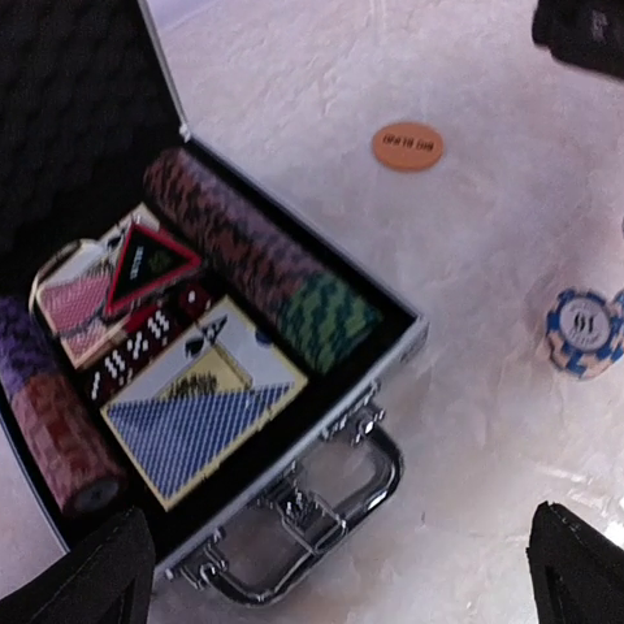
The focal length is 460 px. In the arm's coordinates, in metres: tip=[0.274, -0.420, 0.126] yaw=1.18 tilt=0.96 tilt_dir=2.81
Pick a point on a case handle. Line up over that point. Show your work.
Case handle: at (319, 525)
Spot straight below the gripper: (360, 540)
Error right in the picture ≈ -0.018 m
Error up in the picture ≈ 0.007 m
Picture right, in the arm's axes = (cos(yaw), sin(yaw)) = (cos(1.18), sin(1.18)) = (0.381, 0.925)
Picture up, in the arm's axes = (-sin(yaw), cos(yaw)) = (-0.925, 0.381)
Move = error right × picture right + error up × picture up = -0.018 × (0.381, 0.925) + 0.007 × (-0.925, 0.381) = (-0.013, -0.014) m
Target = tip + move = (0.274, -0.420) + (-0.013, -0.014) = (0.261, -0.434) m
Length of the move = √((-0.013)² + (-0.014)²) = 0.019 m
Lined up before moving (within 0.02 m)? 0.019 < 0.02, so yes
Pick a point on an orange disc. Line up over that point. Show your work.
Orange disc: at (407, 146)
Spot straight below the gripper: (360, 540)
Error right in the picture ≈ 0.043 m
Error up in the picture ≈ 0.240 m
Picture right, in the arm's axes = (cos(yaw), sin(yaw)) = (cos(1.18), sin(1.18)) = (0.381, 0.925)
Picture up, in the arm's axes = (-sin(yaw), cos(yaw)) = (-0.925, 0.381)
Move = error right × picture right + error up × picture up = 0.043 × (0.381, 0.925) + 0.240 × (-0.925, 0.381) = (-0.206, 0.131) m
Target = tip + move = (0.274, -0.420) + (-0.206, 0.131) = (0.068, -0.289) m
Length of the move = √((-0.206)² + 0.131²) = 0.244 m
Lined up before moving (within 0.02 m)? 0.244 ≥ 0.02, so no
